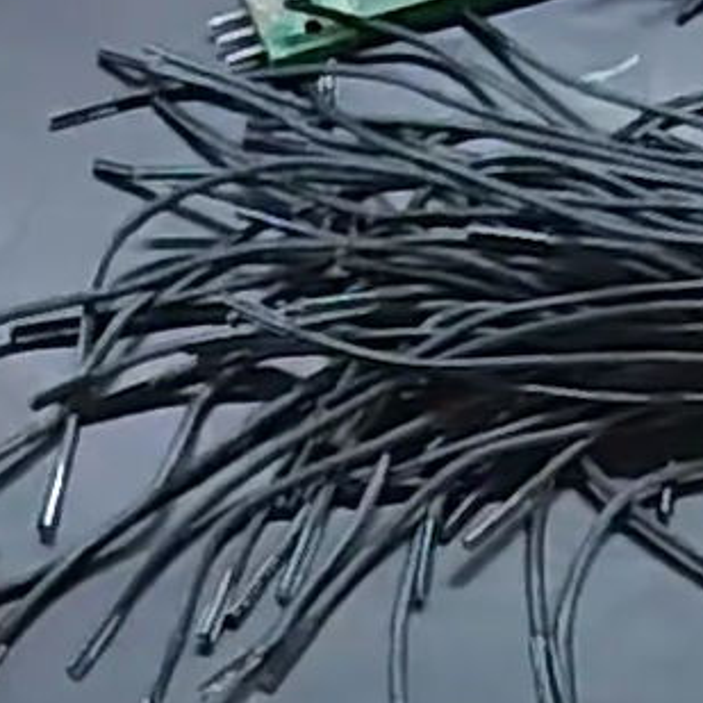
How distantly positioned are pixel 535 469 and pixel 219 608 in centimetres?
6.9

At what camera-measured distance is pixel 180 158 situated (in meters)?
0.333

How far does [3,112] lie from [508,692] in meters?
0.172

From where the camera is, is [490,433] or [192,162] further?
[192,162]

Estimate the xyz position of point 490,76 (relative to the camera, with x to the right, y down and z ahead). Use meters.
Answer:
(0.032, -0.064, 0.351)

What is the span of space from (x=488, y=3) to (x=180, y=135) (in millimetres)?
81

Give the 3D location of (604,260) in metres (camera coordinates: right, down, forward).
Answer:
(0.049, -0.018, 0.296)

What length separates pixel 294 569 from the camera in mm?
289

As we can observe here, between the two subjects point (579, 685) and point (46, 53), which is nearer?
point (579, 685)

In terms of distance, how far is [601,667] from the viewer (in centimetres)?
28.5

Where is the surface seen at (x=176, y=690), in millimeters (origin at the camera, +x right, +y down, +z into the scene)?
(-33, 65, 277)

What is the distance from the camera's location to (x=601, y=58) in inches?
13.94

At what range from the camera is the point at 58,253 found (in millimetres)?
321

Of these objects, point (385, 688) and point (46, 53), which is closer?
point (385, 688)

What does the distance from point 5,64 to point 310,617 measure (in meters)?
0.151

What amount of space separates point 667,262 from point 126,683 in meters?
0.133

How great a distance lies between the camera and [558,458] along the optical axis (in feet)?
0.972

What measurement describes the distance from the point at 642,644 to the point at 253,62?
0.518 feet

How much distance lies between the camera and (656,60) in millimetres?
354

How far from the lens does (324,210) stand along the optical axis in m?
0.319

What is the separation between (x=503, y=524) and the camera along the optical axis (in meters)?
0.294
